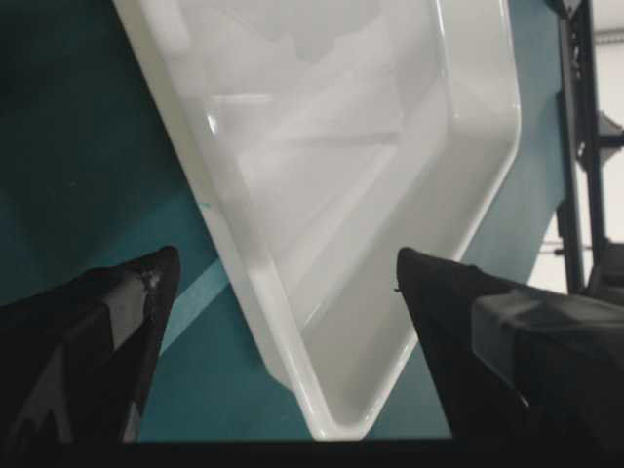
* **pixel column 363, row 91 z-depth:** 316 mm.
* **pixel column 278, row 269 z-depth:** 264 mm.
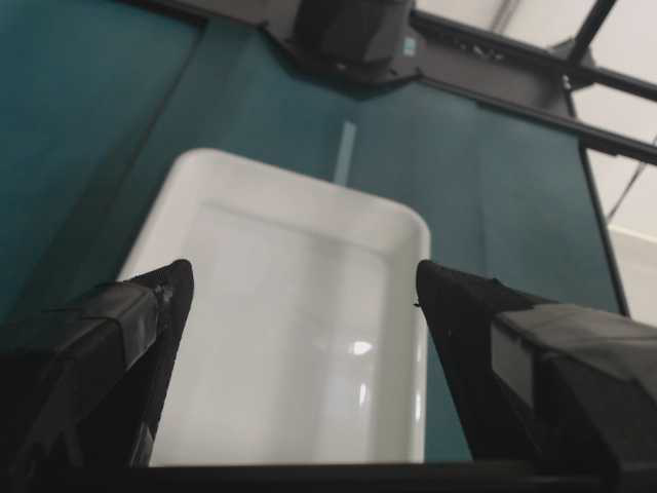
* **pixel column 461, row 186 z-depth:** 666 mm.
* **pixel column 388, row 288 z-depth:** 549 mm.
